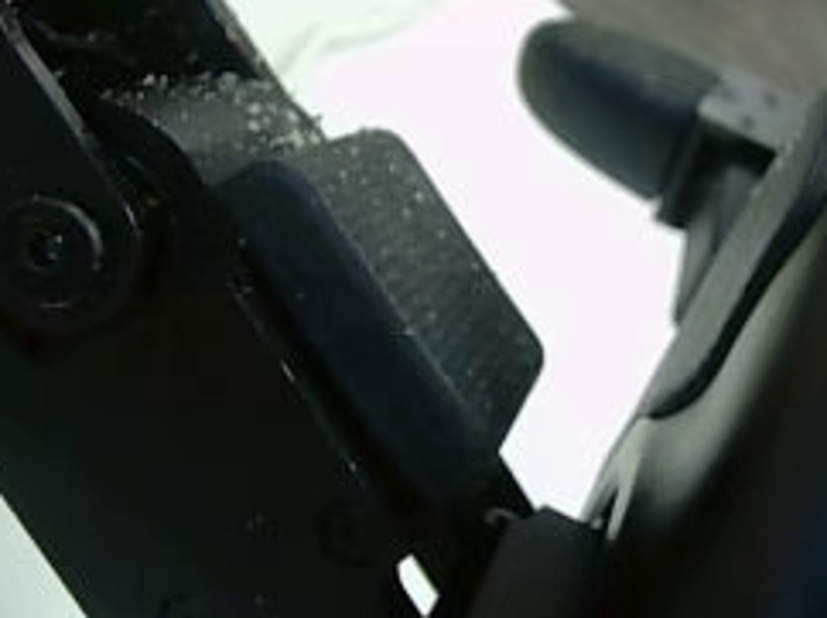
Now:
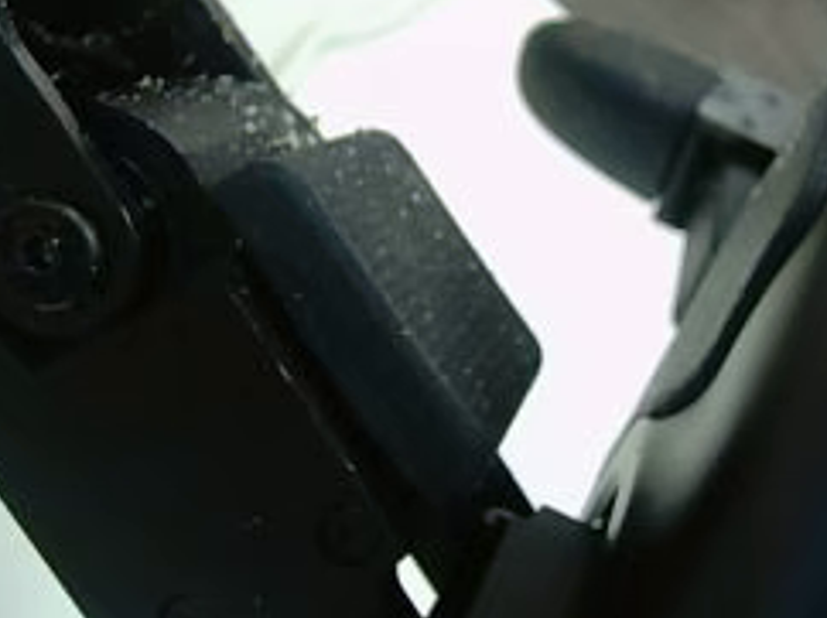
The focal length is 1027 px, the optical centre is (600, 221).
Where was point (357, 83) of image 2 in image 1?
[359, 84]
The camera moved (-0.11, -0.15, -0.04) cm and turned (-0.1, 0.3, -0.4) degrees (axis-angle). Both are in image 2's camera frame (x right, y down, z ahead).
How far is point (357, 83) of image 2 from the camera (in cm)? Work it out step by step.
In image 1: (359, 84)
Lens distortion: small
Without the rotation = (359, 84) rotated by (0.1, -0.3, 0.4) degrees = (354, 80)
Shift in x = 354 - 357 = -3 px, too small to triangulate
Estimated depth ~ 45.2 cm
